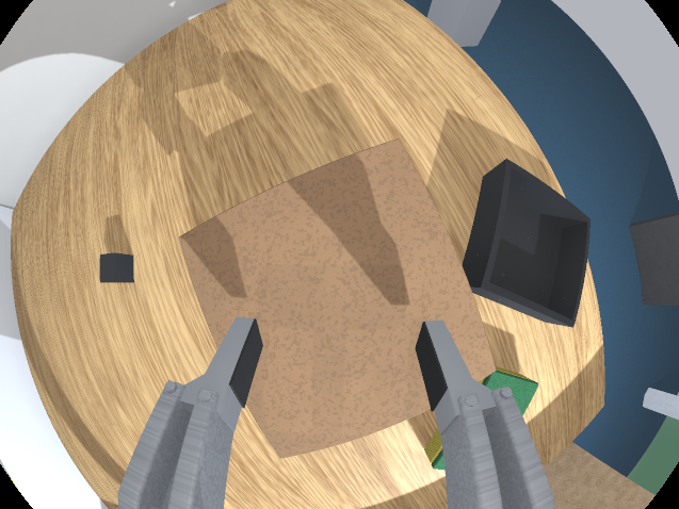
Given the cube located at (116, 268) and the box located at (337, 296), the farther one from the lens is the cube.
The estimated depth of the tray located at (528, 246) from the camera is 7 inches.
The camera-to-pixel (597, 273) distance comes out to 33 inches.
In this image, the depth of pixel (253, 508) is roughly 6 inches.
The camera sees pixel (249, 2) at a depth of 9 inches.
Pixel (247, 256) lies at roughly 5 inches from the camera.
